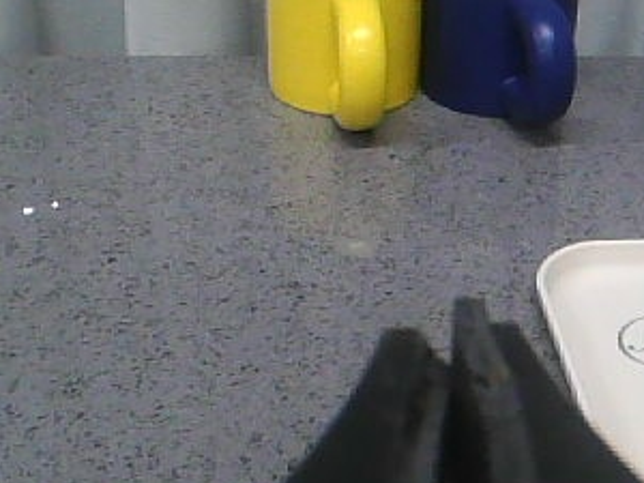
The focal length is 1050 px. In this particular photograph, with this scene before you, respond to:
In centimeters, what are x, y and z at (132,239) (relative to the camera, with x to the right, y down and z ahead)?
(-8.2, -0.2, 47.5)

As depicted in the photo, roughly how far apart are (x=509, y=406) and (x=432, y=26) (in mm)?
501

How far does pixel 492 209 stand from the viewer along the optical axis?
0.495 meters

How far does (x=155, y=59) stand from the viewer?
0.651 meters

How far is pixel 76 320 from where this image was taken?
0.426 metres

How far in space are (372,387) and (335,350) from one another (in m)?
0.301

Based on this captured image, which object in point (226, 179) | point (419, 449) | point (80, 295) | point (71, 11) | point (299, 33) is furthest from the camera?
point (71, 11)

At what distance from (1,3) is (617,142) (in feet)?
1.224

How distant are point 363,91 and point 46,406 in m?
0.224

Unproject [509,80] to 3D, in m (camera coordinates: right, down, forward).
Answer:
(0.102, -0.088, 0.563)

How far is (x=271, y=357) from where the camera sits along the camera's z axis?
40.3 centimetres

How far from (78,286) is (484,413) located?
1.200 ft

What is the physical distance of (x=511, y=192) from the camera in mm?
508

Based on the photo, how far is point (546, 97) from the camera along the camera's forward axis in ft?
1.745

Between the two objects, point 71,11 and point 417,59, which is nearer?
point 417,59

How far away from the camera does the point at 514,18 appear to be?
538mm

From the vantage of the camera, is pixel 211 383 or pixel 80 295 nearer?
pixel 211 383

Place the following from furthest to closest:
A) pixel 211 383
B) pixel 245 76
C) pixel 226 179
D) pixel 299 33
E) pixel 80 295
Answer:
pixel 245 76 > pixel 299 33 > pixel 226 179 > pixel 80 295 > pixel 211 383

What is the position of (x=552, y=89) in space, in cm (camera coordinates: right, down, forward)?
(11.8, -7.8, 52.7)

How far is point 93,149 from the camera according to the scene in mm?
549

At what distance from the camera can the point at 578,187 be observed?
0.509 meters

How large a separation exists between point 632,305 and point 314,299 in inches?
5.12

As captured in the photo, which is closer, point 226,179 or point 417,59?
point 226,179
